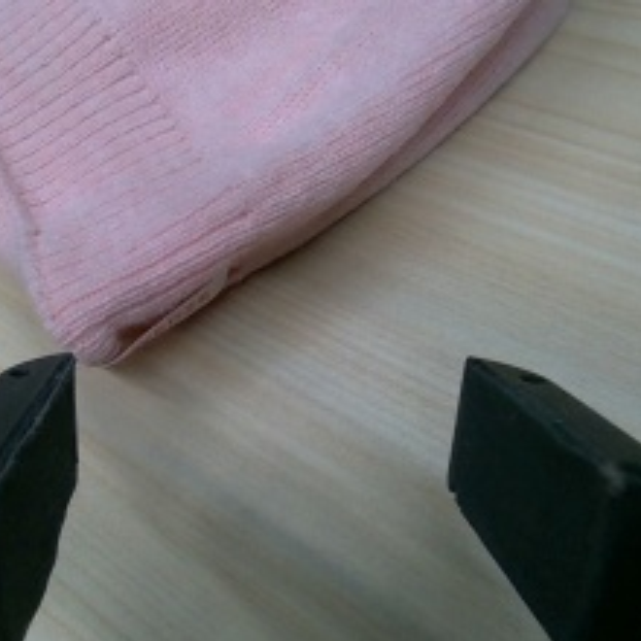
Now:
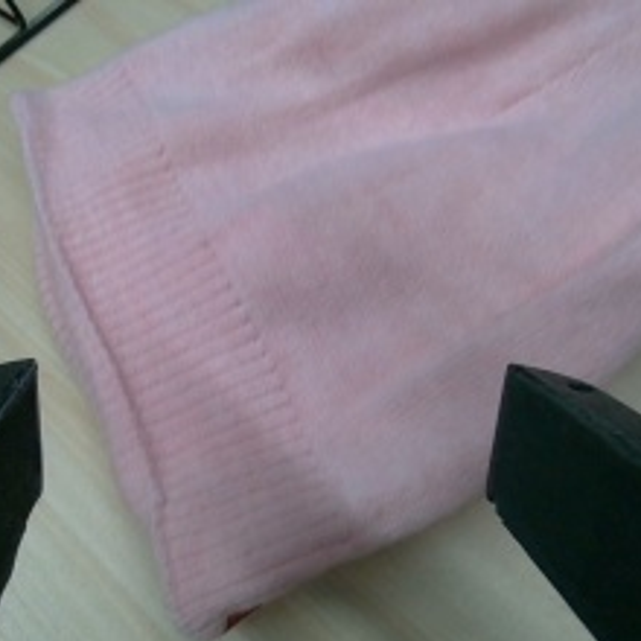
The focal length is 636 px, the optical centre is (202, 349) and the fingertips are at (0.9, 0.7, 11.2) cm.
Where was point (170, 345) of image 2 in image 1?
[38, 96]
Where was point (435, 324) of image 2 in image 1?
[326, 21]
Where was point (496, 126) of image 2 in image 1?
out of view
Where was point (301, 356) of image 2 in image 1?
[186, 85]
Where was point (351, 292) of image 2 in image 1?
[231, 9]
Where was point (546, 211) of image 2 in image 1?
out of view
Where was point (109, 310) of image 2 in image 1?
out of view
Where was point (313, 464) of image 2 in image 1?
[204, 166]
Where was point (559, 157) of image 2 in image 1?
out of view
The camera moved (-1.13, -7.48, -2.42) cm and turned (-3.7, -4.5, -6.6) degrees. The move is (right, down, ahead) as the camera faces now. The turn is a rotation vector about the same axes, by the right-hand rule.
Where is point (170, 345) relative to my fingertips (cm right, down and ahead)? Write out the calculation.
Match in image 1: (38, 96)
Lens distortion: small
Corrected for the turn = (38, 96) rotated by (3.7, 4.5, 6.6) degrees = (119, 37)
Disparity in y = 37 − 345 = -308 px
Pixels from centre = 37 − 349 = -312 px
Depth = (focal length × move down − pixels from centre × move ahead) / disparity = (636 × (-7.48) − (-312) × (-2.42)) / (-308) = (-4757.28 − 755.04) / (-308) = -5512.32 / (-308) = 17.9 cm
Right of the camera = (x − centre x) × depth / focal length = (170 − 202) × 17.9 / 636 = -0.9 cm
Down from the camera = (y − centre y) × depth / focal length = (345 − 349) × 17.9 / 636 = -0.1 cm
From the fingertips = (right, down, depth) − fingertips = (-0.9, -0.1, 17.9) − (0.9, 0.7, 11.2) = (-1.8, -0.8, 6.7) cm
If I closed now, would that point be between the fingertips? no
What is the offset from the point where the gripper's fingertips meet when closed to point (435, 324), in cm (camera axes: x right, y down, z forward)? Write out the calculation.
Match in image 1: (326, 21)
Lens distortion: small
Corrected for the turn = (326, 21) rotated by (3.7, 4.5, 6.6) degrees = (426, -20)
Disparity in y = -20 − 324 = -344 px
Pixels from centre = -20 − 349 = -369 px
Depth = (focal length × move down − pixels from centre × move ahead) / disparity = (636 × (-7.48) − (-369) × (-2.42)) / (-344) = (-4757.28 − 892.98) / (-344) = -5650.26 / (-344) = 16.4 cm
Right of the camera = (x − centre x) × depth / focal length = (435 − 202) × 16.4 / 636 = 6.0 cm
Down from the camera = (y − centre y) × depth / focal length = (324 − 349) × 16.4 / 636 = -0.6 cm
From the fingertips = (right, down, depth) − fingertips = (6.0, -0.6, 16.4) − (0.9, 0.7, 11.2) = (5.1, -1.3, 5.2) cm
If I closed now, would that point be between the fingertips? no
